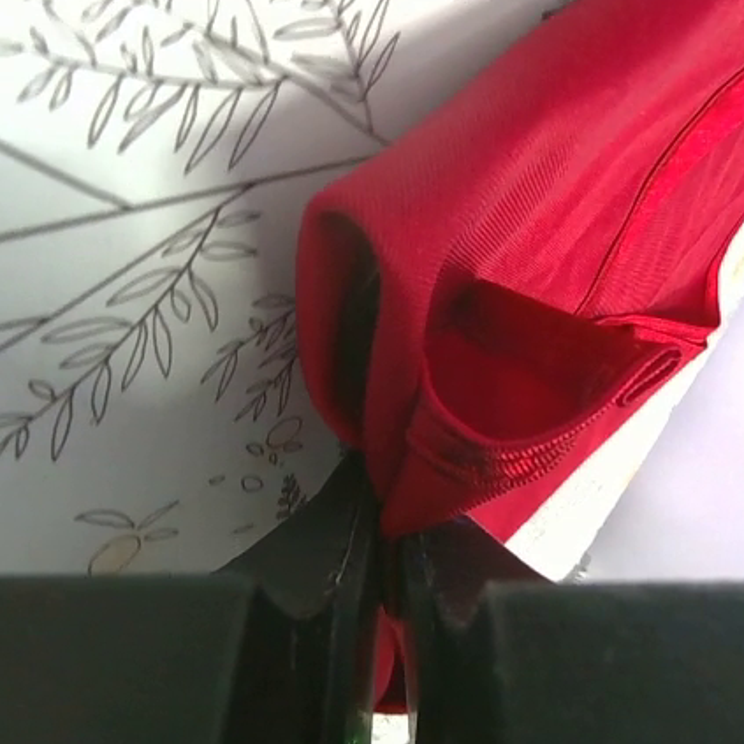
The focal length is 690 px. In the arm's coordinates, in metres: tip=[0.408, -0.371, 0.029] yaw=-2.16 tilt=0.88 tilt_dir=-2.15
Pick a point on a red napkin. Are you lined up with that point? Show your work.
Red napkin: at (577, 257)
Going straight down, the gripper lands at: (370, 444)
Gap right in the picture ≈ 0.072 m
Gap up in the picture ≈ 0.012 m
Picture right, in the arm's axes = (cos(yaw), sin(yaw)) = (cos(-2.16), sin(-2.16)) = (-0.556, -0.831)
Picture up, in the arm's axes = (-sin(yaw), cos(yaw)) = (0.831, -0.556)
Move = gap right × picture right + gap up × picture up = 0.072 × (-0.556, -0.831) + 0.012 × (0.831, -0.556) = (-0.030, -0.067) m
Goal = tip + move = (0.408, -0.371) + (-0.030, -0.067) = (0.378, -0.438) m
Length of the move = √((-0.030)² + (-0.067)²) = 0.073 m
Lined up (within 0.02 m)? 0.073 ≥ 0.02, so no
